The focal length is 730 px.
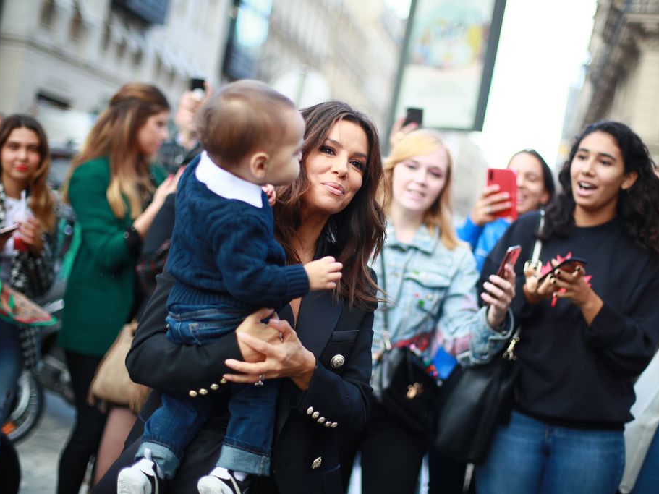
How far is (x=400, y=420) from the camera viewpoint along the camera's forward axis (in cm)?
346

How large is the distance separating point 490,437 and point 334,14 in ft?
179

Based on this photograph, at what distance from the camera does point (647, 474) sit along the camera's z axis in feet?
11.3

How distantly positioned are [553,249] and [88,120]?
14416 mm

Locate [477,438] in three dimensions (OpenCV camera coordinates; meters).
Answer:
(0.66, 0.86, 3.26)

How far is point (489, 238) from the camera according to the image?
4.52 m

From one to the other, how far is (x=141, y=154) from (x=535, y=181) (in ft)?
9.01

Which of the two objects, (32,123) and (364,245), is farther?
(32,123)

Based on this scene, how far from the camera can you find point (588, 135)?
11.4ft

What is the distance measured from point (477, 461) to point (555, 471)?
1.14 ft

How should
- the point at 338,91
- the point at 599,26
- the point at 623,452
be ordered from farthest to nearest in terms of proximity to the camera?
the point at 338,91 > the point at 599,26 > the point at 623,452

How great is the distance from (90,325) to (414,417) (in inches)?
74.6

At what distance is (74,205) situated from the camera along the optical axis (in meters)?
4.28

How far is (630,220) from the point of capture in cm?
339

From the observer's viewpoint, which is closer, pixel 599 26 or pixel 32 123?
pixel 32 123

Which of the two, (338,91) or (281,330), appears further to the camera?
(338,91)

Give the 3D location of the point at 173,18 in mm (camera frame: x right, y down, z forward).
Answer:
(-6442, -9428, 30163)

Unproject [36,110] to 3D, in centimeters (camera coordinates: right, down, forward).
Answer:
(-703, -328, 1757)

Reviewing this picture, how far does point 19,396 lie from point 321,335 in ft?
14.3

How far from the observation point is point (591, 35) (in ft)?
135

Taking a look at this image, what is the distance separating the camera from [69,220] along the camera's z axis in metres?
7.05

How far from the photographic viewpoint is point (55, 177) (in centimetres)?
772

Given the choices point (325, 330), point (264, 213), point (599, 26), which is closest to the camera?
point (264, 213)
